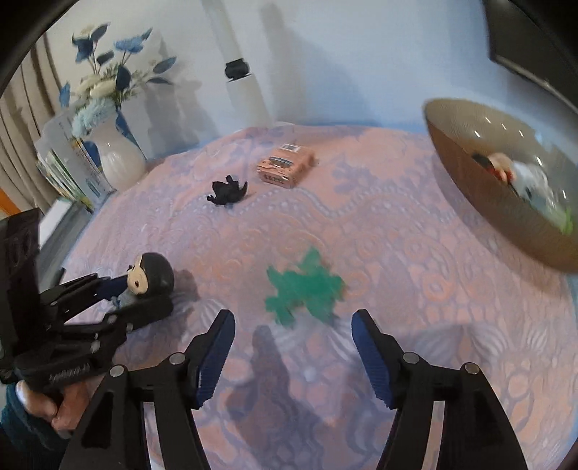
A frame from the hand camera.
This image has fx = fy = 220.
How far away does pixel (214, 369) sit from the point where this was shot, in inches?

3.2

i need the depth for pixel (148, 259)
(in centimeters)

14.1

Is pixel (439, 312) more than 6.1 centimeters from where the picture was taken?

Yes

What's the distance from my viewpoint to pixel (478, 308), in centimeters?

10.8

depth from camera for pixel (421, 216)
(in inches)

6.5

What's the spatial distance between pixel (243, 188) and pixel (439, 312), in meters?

0.206

